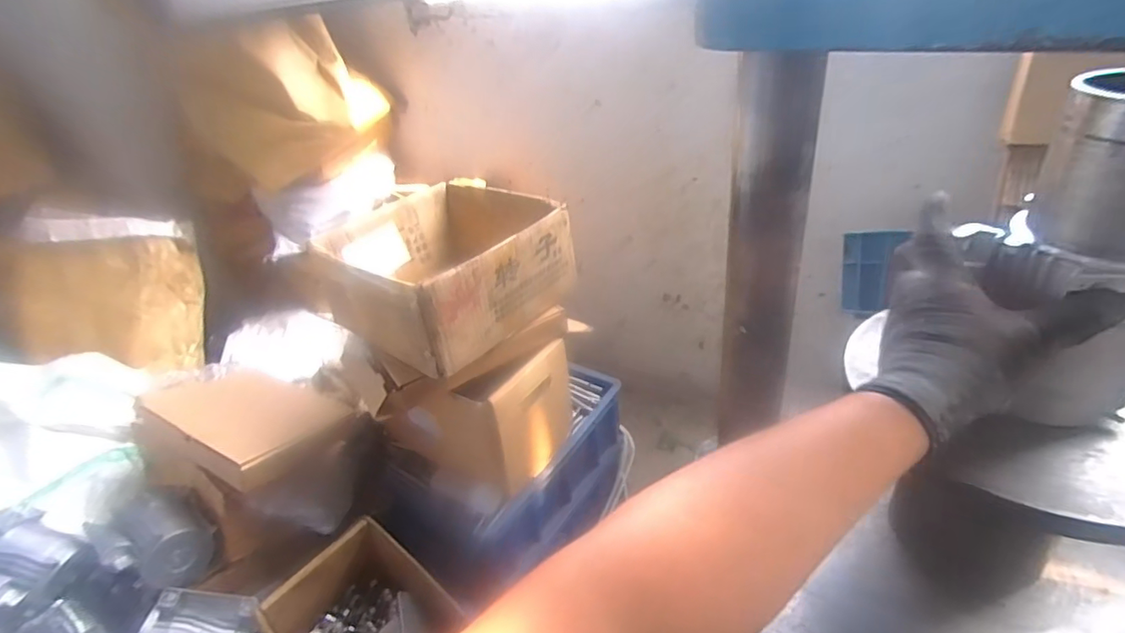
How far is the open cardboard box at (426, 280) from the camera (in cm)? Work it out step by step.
Opposite edges: (334, 321), (567, 210)
True size: about 39.5 cm
Apparent size = sqrt((567 - 334)^2 + (321 - 210)^2) = 258 px
Focal length: about 550 px
Distance = focal length * true size / apparent size = 550 * 39.5 / 258 = 84.2 cm
